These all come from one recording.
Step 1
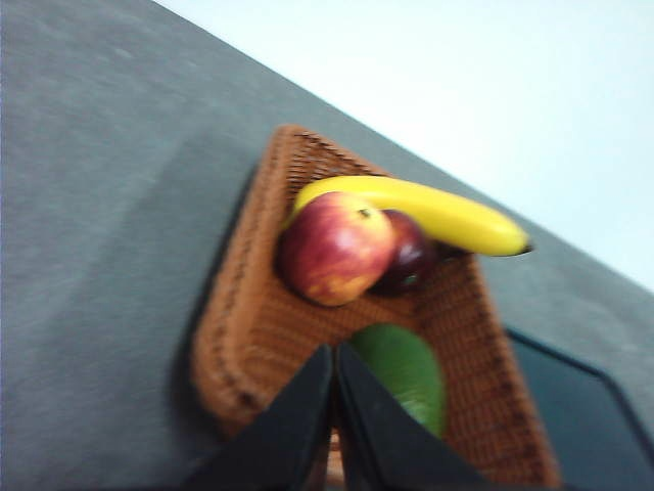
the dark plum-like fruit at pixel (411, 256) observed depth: 345 millimetres
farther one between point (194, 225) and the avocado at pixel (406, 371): Point (194, 225)
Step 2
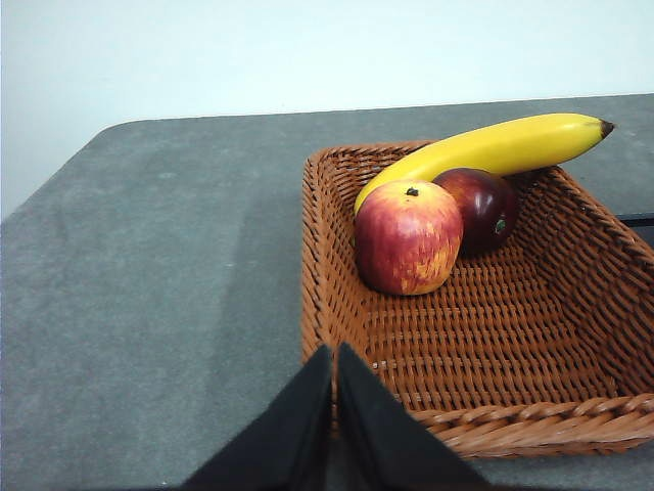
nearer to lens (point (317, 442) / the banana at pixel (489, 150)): Point (317, 442)
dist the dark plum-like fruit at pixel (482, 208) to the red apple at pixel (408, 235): 76 millimetres
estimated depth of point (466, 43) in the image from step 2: 672 millimetres
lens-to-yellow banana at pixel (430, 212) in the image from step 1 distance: 377 millimetres
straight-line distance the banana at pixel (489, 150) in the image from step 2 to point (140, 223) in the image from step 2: 307 millimetres
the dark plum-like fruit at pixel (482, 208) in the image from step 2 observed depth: 322 millimetres
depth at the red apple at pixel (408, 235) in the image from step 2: 277 millimetres
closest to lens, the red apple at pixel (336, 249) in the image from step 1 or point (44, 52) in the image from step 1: The red apple at pixel (336, 249) in the image from step 1
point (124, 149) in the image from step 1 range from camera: 346 millimetres
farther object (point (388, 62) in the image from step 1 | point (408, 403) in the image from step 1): Point (388, 62) in the image from step 1
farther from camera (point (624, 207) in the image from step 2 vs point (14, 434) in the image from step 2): Point (624, 207) in the image from step 2
